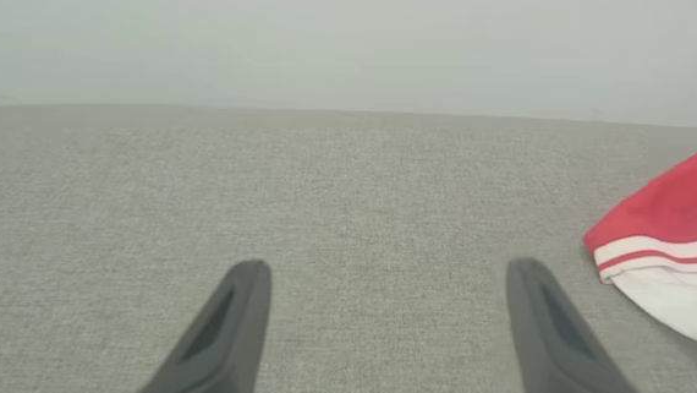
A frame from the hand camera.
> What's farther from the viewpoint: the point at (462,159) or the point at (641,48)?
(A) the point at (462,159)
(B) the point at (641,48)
B
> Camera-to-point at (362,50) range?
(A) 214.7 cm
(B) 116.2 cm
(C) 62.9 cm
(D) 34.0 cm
C
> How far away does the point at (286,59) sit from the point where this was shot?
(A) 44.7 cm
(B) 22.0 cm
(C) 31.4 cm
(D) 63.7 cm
D
